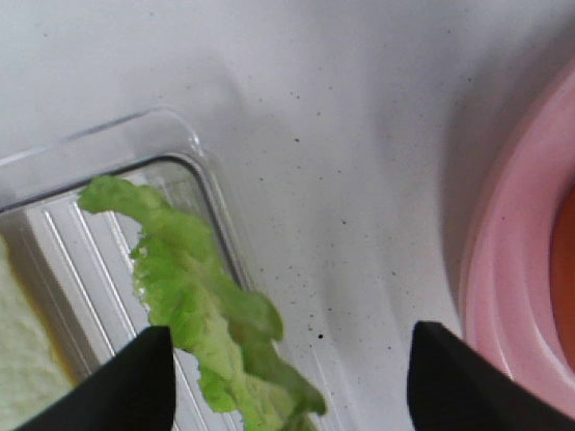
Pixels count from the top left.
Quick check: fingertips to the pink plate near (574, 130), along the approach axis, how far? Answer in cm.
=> approx. 6.0 centimeters
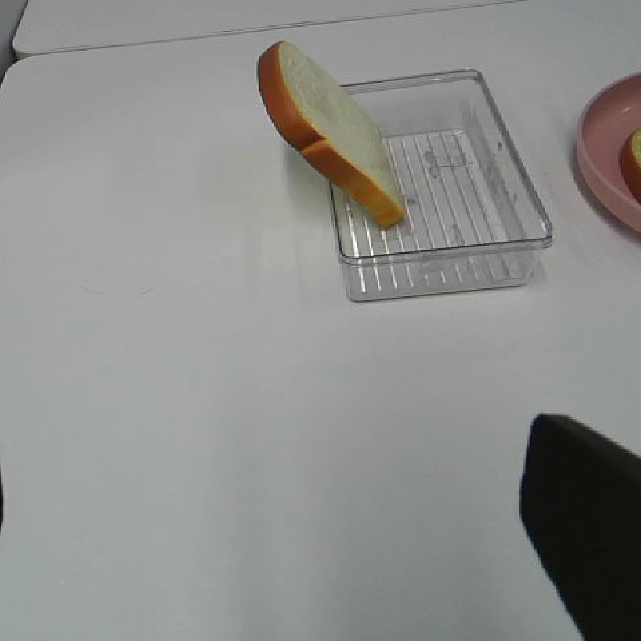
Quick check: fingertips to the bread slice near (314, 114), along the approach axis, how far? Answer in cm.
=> approx. 34.4 centimeters
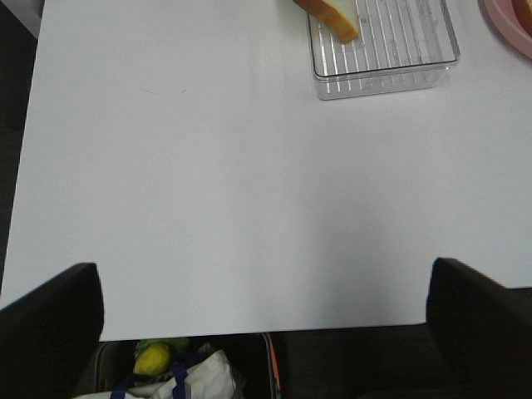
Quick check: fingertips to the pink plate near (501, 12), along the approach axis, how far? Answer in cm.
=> approx. 33.1 centimeters
